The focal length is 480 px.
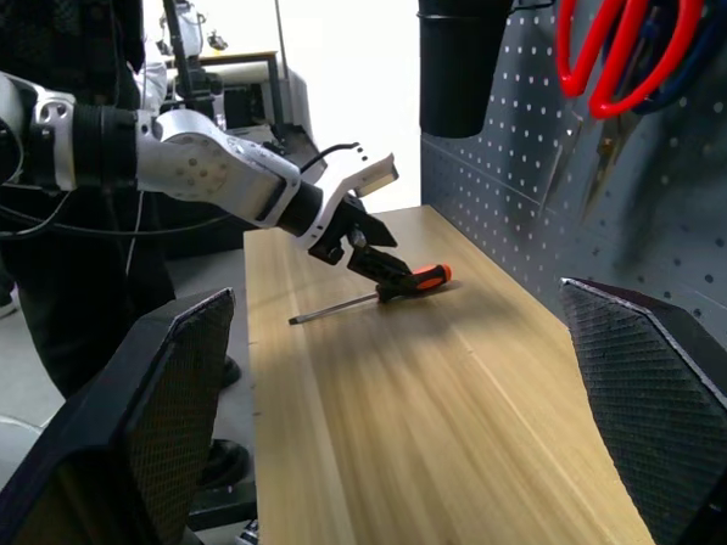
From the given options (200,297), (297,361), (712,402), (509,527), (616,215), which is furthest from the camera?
(297,361)

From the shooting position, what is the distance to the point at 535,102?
16.85 inches

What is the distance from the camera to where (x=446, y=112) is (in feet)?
1.441

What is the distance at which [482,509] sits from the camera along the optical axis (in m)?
0.309

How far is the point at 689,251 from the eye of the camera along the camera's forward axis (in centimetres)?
29.9

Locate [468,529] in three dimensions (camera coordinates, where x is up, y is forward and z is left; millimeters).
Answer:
(-159, 297, -65)

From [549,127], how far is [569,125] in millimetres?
28

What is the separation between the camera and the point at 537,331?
466 mm

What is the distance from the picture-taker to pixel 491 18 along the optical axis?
0.383 meters

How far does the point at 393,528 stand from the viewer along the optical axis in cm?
30.3

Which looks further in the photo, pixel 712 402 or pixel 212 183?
pixel 212 183

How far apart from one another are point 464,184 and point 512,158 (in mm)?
132

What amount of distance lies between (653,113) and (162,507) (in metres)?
0.346

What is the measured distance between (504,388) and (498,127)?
0.268 metres

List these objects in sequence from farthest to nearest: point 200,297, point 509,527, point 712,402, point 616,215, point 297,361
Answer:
point 297,361
point 616,215
point 509,527
point 200,297
point 712,402

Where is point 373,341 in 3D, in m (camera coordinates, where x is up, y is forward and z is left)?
(-0.068, 0.478, -0.009)

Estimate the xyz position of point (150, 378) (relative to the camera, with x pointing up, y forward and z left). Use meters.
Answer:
(-0.015, 0.065, 0.029)

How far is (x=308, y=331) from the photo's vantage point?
502 mm

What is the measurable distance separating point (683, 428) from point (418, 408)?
13.23 inches

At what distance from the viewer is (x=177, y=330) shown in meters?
0.074

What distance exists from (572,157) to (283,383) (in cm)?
31.4

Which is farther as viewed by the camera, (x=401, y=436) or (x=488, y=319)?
(x=488, y=319)

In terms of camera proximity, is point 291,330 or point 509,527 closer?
point 509,527
